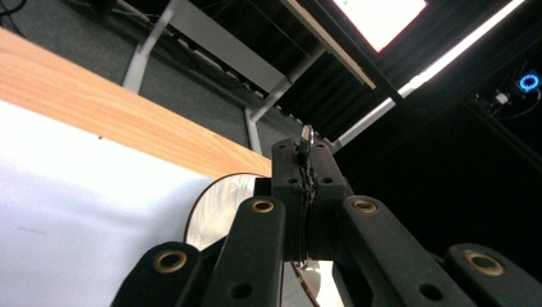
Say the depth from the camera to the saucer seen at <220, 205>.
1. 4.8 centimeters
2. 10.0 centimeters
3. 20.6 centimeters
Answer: 3.
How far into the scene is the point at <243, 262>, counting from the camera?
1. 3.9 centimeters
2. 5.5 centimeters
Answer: 2.
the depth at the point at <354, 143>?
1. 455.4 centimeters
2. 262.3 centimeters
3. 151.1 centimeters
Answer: 3.
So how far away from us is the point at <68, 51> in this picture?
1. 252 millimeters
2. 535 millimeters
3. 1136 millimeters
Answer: 3.
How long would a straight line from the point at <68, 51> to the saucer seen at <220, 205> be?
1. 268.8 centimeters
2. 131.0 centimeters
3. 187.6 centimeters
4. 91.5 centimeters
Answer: 2.
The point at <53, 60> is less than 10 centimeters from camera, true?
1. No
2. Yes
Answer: 1.
